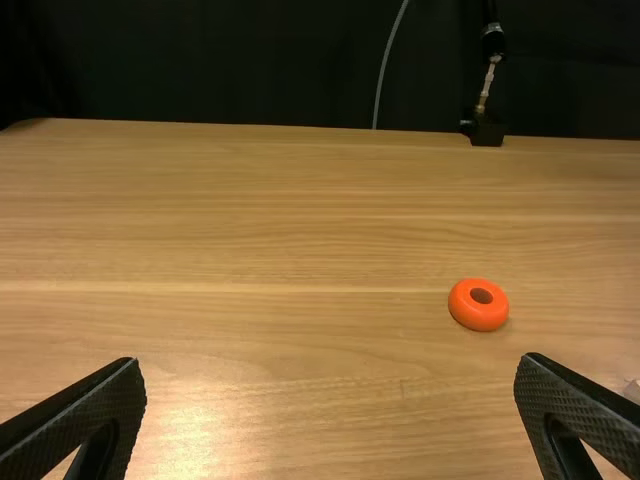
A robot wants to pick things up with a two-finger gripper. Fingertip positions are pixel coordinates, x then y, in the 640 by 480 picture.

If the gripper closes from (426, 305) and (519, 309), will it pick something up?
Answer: Yes

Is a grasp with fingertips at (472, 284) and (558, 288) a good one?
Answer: No

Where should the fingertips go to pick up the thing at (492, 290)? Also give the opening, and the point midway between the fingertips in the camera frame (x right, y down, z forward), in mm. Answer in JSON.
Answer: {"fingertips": [[434, 293], [519, 330]], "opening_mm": 65, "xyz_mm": [115, 56, 295]}

